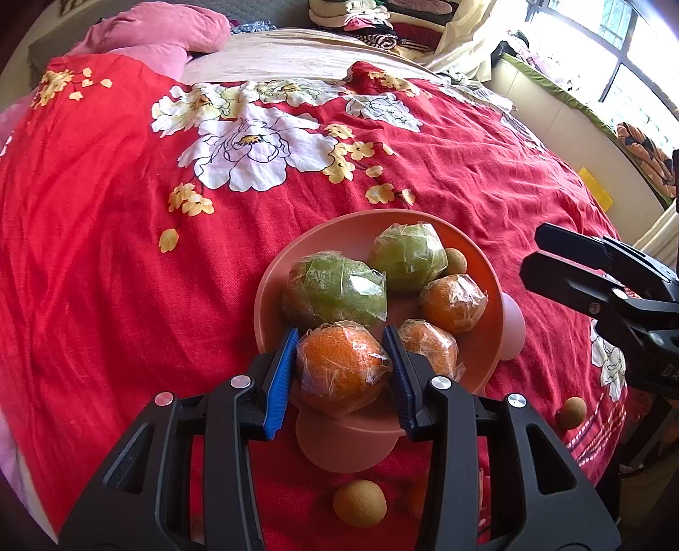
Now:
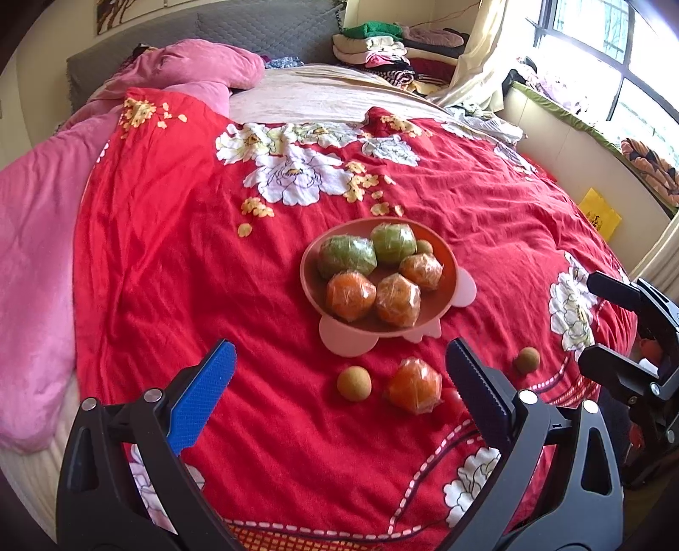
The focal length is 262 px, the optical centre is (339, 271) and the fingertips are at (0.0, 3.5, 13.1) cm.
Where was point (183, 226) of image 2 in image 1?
[95, 238]
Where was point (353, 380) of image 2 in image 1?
[359, 503]
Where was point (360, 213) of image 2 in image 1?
[351, 202]
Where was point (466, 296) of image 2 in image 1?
[515, 341]
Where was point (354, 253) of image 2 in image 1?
[350, 301]
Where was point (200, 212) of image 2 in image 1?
[116, 213]
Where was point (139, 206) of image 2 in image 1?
[37, 216]
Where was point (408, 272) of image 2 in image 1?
[438, 312]
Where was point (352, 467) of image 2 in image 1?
out of view
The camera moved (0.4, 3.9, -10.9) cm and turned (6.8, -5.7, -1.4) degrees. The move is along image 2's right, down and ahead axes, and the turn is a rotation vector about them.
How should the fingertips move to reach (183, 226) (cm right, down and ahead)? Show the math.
Match in image 1: (95, 238)
Lens distortion: too large to triangulate
Estimated depth: about 26.9 cm
Right of the camera: about -18.5 cm
Down from the camera: about -5.3 cm
Offset = (right, down, depth) - fingertips = (-18.5, -5.3, 26.9) - (0.0, 3.5, 13.1) = (-18.5, -8.8, 13.8) cm
Is that point where the fingertips would close? no
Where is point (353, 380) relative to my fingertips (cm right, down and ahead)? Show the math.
Match in image 1: (359, 503)
Lens distortion: too large to triangulate
Estimated depth: about 17.7 cm
Right of the camera: about 1.0 cm
Down from the camera: about 7.9 cm
Offset = (right, down, depth) - fingertips = (1.0, 7.9, 17.7) - (0.0, 3.5, 13.1) = (1.0, 4.4, 4.6) cm
Is that point where the fingertips would close? no
